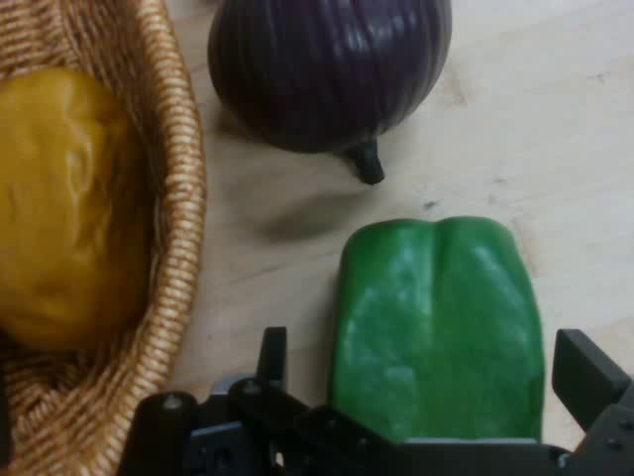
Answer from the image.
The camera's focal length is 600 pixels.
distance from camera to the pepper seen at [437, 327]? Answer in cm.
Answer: about 17.6 centimetres
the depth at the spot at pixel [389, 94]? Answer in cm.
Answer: about 18.6 centimetres
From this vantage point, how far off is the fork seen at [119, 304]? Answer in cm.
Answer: not in the image
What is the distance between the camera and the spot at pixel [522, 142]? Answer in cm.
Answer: about 23.9 centimetres
